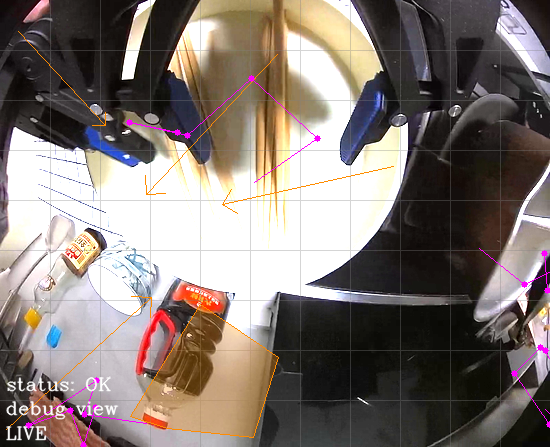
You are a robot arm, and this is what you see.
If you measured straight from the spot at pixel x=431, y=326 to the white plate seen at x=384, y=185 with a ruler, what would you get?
Close to 33.6 centimeters.
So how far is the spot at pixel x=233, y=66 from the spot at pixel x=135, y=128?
It's about 13.1 centimeters.
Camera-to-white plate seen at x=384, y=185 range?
The white plate seen at x=384, y=185 sits about 14.6 centimeters away.
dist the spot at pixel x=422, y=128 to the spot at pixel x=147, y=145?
Straight line: 26.3 centimeters.
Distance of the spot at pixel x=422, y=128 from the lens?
The depth is 17.1 centimeters.
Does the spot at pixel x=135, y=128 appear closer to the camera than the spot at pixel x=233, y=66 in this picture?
No
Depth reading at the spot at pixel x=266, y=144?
Approximately 18.1 centimeters.
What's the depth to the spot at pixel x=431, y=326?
That's 27.4 centimeters.
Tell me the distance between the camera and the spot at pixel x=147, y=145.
Approximately 13.6 centimeters.
